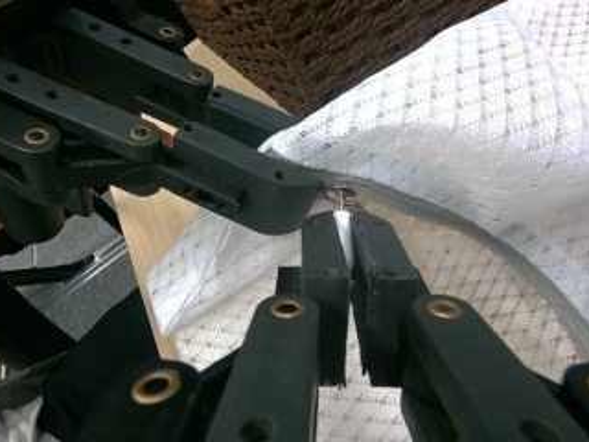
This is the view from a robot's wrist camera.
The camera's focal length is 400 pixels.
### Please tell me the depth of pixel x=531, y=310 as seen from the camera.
It's about 13.5 cm away.

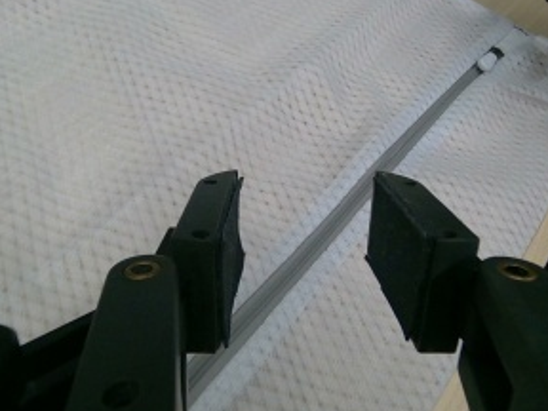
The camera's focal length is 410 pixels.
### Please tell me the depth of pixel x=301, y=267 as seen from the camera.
It's about 19.5 cm away.

